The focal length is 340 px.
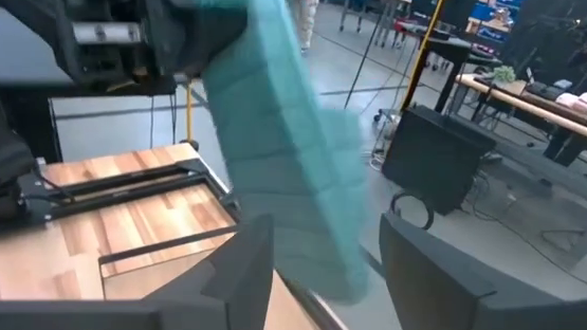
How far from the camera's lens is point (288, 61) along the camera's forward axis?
19.9 cm

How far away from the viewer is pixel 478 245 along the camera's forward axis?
2157 millimetres

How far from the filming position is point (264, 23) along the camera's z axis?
19.8 cm

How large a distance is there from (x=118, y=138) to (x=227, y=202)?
194.0 cm

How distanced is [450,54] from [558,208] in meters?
1.48

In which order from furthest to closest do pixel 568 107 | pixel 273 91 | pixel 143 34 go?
pixel 568 107, pixel 143 34, pixel 273 91

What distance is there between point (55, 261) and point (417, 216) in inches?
80.50

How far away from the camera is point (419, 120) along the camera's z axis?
7.467ft

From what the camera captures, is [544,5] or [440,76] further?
[440,76]

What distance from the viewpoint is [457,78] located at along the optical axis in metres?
2.39

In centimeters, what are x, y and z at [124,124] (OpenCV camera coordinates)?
(-124.7, -30.0, 254.1)

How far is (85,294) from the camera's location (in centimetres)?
53.6

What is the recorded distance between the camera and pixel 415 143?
2.35m

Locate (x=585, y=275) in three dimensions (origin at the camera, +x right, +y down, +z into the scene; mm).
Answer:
(1847, 699, 2115)

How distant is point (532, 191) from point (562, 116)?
0.83m

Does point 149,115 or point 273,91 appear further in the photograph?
point 149,115

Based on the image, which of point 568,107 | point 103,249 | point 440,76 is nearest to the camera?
point 103,249

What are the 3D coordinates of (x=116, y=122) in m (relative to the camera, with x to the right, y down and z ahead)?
(-1.299, -0.315, 2.536)

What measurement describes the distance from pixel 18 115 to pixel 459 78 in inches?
95.74

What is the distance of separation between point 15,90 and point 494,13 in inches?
200.23

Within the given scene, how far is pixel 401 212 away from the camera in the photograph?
2229 mm

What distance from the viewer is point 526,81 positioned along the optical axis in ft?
7.81

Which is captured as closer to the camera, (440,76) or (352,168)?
(352,168)
